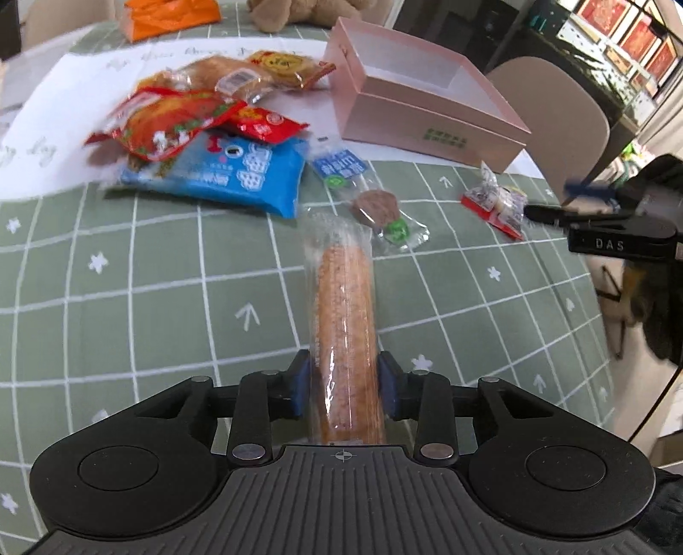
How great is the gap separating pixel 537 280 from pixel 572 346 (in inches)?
2.90

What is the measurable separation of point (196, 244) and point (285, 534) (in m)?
0.180

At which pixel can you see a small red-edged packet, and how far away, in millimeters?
(494, 204), 275 millimeters

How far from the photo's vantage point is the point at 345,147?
0.877ft

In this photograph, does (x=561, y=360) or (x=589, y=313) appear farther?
(x=589, y=313)

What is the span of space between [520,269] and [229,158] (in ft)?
0.849

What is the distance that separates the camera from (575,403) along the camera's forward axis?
20.9cm

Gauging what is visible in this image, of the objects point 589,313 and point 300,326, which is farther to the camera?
point 589,313

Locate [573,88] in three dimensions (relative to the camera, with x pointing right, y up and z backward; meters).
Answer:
(0.599, 0.501, -0.545)

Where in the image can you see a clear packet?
[375,204]

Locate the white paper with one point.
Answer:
(38, 124)

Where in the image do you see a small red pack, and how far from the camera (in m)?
(264,124), 0.223 m

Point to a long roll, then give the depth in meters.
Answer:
(346, 307), 0.146 meters

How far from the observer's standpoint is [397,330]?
7.74 inches

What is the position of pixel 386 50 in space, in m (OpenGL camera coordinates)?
(0.060, 0.315, -0.348)

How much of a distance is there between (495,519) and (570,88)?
3.078ft

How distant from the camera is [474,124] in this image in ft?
0.862

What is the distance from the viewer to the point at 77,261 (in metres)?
0.155

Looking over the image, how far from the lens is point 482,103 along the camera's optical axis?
0.339m

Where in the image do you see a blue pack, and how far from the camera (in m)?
(223, 175), 0.195 m

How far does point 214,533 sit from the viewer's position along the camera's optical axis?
37mm

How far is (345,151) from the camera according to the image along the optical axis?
260 millimetres

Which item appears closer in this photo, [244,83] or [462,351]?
[462,351]
